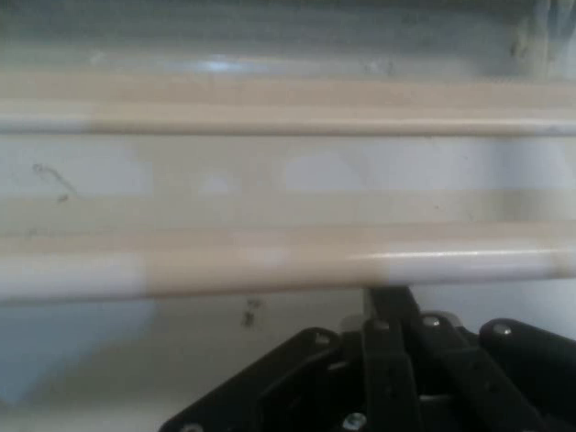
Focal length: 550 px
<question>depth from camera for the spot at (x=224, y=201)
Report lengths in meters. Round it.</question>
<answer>approximately 0.31 m</answer>
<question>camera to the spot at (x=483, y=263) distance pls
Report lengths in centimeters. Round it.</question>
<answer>approximately 16 cm</answer>
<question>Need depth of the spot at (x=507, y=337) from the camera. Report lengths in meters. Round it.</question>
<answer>approximately 0.13 m</answer>
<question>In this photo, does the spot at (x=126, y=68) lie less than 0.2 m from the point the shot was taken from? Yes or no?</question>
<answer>no</answer>
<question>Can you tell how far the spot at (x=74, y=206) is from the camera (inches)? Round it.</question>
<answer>approximately 12 in</answer>
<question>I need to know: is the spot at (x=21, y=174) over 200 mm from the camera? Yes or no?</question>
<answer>yes</answer>
